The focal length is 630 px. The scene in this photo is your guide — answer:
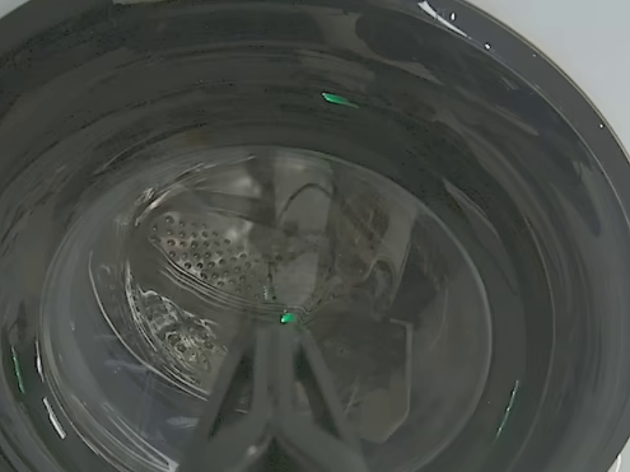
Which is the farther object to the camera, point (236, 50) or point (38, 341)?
point (38, 341)

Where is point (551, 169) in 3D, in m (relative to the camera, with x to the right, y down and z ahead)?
(0.127, -0.035, 0.346)

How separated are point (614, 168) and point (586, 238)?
0.042m

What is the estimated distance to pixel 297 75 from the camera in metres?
0.327

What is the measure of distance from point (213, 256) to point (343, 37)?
0.609 feet

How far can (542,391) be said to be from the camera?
408 millimetres

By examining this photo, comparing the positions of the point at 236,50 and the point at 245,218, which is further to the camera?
the point at 245,218

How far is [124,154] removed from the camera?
359 mm

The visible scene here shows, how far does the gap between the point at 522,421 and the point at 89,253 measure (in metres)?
0.315

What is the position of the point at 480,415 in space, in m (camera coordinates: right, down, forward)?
(0.116, 0.127, 0.434)

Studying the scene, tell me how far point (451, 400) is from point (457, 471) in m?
0.056

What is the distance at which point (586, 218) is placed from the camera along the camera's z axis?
35.7 centimetres

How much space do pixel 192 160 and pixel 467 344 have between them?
8.57 inches

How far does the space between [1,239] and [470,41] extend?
0.290m

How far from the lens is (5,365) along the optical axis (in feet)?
1.379

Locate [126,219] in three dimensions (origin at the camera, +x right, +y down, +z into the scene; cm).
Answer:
(-12.3, -1.1, 40.6)

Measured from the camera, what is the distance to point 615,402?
0.403 meters

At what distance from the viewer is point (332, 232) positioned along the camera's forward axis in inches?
16.56

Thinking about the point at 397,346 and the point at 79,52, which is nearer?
the point at 79,52

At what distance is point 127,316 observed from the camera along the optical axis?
45.8cm

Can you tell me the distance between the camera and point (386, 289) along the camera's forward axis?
17.17 inches
